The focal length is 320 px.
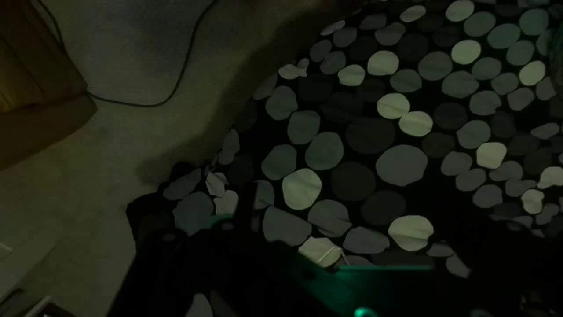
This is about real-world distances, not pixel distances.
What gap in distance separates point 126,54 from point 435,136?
42.20 inches

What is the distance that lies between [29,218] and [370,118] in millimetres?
1565

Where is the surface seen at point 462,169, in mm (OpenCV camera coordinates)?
(323, 18, 584)

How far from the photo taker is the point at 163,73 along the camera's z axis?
1183 mm

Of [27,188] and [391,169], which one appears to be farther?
[27,188]

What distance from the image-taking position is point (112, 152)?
1312 mm

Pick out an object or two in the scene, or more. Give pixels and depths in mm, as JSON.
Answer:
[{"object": "spotted bedspread", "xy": [374, 132], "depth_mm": 564}]

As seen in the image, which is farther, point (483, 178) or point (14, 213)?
point (14, 213)

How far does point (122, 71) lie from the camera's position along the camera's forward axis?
1179 mm

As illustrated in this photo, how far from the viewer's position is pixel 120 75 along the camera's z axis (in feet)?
3.893

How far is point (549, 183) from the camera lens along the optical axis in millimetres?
596

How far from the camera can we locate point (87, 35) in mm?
1127

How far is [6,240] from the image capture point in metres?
1.418

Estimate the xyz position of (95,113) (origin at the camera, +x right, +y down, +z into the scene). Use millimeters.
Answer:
(-729, -179, 1250)

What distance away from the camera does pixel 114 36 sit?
44.47 inches

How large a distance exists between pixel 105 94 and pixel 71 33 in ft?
0.735

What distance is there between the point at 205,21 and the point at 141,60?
27.0 centimetres

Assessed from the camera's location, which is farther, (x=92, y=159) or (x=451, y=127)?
(x=92, y=159)
